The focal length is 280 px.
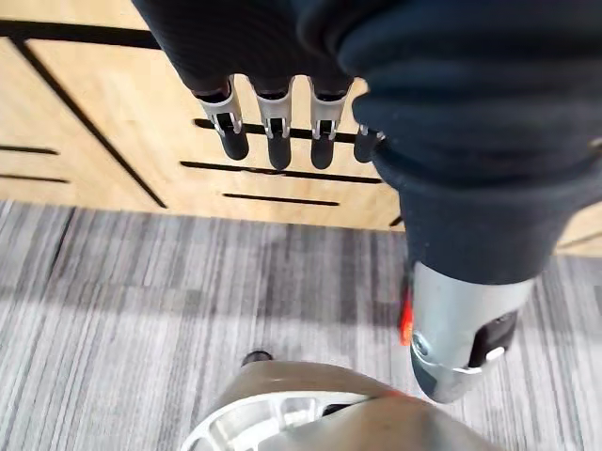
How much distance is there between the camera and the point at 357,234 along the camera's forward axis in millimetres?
711

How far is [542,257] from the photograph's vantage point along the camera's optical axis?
0.265 feet

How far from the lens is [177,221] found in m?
0.661

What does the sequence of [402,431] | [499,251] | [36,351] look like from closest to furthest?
[499,251] < [402,431] < [36,351]

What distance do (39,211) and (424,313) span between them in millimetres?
828

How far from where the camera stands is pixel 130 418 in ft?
1.668

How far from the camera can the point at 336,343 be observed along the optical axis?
610 mm

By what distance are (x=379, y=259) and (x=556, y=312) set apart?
0.457 m

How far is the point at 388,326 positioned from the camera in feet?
2.093

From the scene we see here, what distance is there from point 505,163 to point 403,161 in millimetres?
24

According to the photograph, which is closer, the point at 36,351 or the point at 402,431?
the point at 402,431

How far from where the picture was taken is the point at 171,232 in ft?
2.128

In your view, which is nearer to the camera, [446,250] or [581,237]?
[446,250]

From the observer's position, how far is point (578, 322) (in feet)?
2.286

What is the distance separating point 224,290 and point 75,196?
35.1 cm

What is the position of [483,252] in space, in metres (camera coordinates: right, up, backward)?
(0.049, -0.005, -0.080)

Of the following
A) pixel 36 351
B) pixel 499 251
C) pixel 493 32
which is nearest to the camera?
pixel 493 32

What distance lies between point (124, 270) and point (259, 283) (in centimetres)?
28.4

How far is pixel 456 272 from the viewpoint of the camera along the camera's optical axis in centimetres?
9.0

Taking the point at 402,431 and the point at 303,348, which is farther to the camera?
the point at 303,348

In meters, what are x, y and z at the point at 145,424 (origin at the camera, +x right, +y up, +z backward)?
(-0.294, -0.342, -0.508)

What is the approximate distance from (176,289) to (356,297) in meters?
0.397

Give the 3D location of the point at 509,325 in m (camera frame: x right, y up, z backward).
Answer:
(0.071, -0.033, -0.101)
